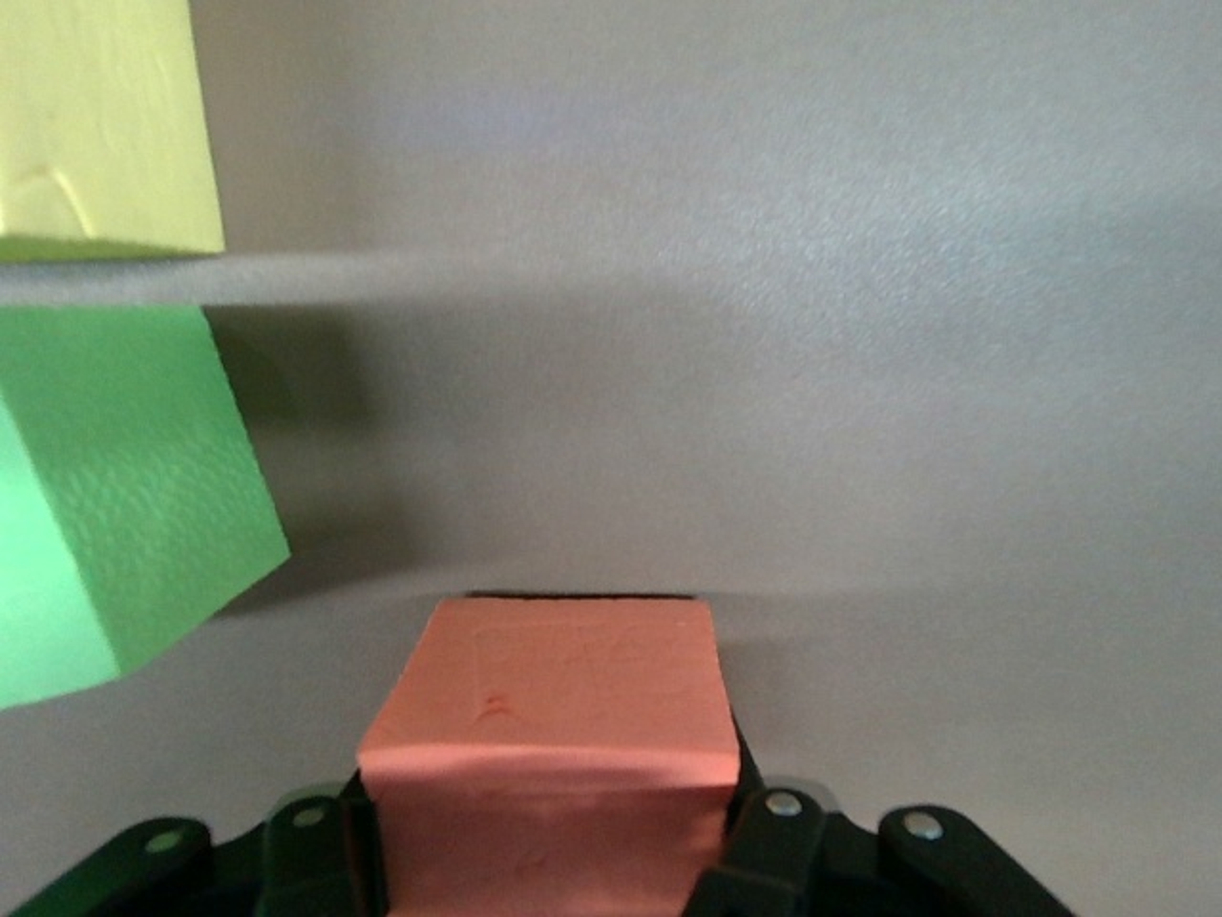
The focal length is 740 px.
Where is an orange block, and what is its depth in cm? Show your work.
Position in the image: (548, 753)
Edges: (359, 757), (737, 757)
Span in pixels = 737 - 359 = 378 px
Physical span: about 6.0 cm
Distance = focal length * physical span / span in pixels = 740 * 6.0 / 378 = 11.7 cm
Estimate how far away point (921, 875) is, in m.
0.095
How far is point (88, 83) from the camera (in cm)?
12.0
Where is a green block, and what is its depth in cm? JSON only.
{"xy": [138, 514], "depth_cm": 12.7}
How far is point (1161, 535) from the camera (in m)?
0.171
